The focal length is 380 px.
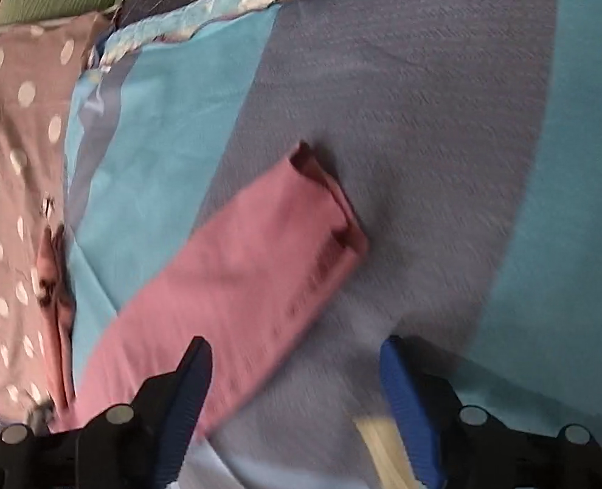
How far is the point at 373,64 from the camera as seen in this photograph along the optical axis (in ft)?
0.412

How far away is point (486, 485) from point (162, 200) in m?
0.242

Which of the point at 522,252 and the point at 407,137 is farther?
the point at 407,137

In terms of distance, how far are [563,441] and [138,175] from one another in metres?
0.307

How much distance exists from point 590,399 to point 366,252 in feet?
0.265

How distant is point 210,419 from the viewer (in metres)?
0.151

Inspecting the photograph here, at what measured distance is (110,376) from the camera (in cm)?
21.8

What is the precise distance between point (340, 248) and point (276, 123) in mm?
75

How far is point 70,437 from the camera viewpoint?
67mm

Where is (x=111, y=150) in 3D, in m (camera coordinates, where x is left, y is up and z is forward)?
(0.191, 0.095, 0.334)

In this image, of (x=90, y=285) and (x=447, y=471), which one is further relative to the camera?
(x=90, y=285)

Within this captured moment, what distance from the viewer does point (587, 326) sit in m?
0.067

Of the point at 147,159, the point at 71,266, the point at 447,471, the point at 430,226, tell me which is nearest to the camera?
the point at 447,471

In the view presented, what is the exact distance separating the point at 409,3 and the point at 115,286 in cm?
26.6

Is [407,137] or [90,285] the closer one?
[407,137]

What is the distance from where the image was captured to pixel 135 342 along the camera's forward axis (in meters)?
0.202

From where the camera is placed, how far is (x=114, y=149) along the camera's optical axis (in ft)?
1.082

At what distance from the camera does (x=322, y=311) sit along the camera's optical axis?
126 millimetres

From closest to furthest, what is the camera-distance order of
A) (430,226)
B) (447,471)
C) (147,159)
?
(447,471), (430,226), (147,159)

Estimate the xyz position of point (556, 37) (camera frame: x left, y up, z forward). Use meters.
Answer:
(-0.072, 0.059, 0.075)

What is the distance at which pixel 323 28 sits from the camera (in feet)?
0.487

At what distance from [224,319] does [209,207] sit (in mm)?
67

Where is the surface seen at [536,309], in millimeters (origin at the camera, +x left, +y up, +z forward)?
(-57, -16, 76)
